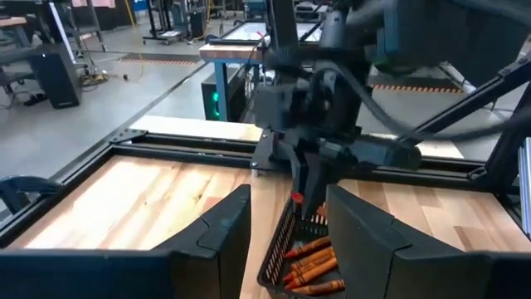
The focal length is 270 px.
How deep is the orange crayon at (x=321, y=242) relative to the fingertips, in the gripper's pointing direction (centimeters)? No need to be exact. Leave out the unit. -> 21
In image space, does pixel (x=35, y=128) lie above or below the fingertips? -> Above.
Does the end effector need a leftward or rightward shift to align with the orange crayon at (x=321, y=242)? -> right
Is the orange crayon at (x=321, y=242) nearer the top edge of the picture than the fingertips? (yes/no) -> No.
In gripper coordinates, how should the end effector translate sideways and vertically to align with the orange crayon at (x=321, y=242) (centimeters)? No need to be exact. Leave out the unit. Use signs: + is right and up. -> (6, -19)
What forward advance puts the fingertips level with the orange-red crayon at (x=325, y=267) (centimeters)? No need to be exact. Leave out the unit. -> 17
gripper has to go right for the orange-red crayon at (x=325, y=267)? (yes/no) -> Yes.
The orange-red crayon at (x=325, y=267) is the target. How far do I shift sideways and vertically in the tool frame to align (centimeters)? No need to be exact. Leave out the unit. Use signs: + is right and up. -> (6, -19)
